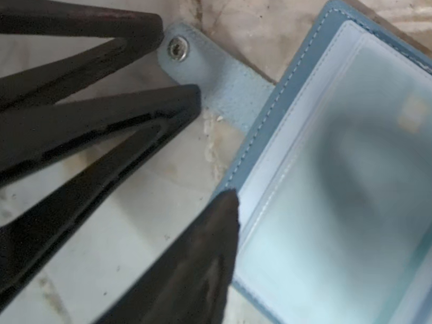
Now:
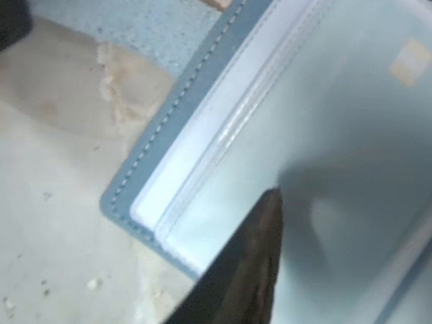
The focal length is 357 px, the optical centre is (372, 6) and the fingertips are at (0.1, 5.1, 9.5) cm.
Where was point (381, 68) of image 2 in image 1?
[391, 120]
